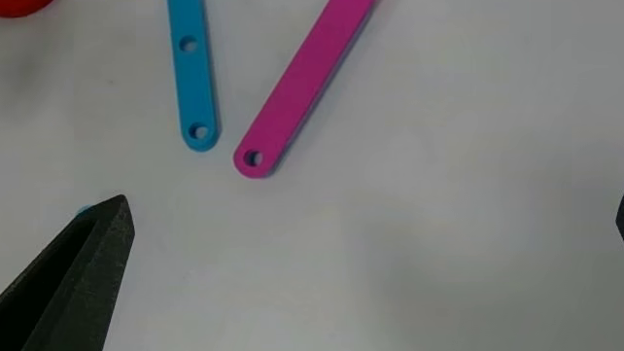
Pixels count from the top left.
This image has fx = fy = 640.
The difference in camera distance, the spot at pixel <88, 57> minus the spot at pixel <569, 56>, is 2 inches.
